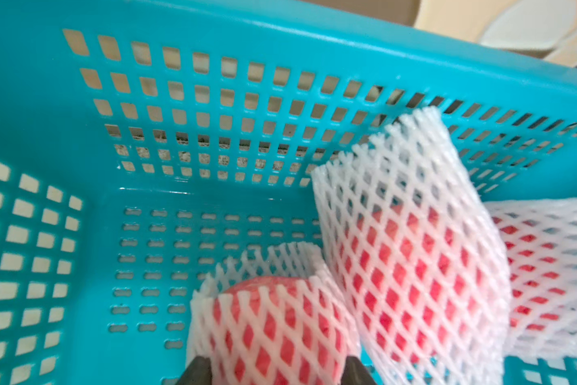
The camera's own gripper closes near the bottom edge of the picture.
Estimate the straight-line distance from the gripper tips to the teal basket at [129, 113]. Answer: That's about 12 cm.
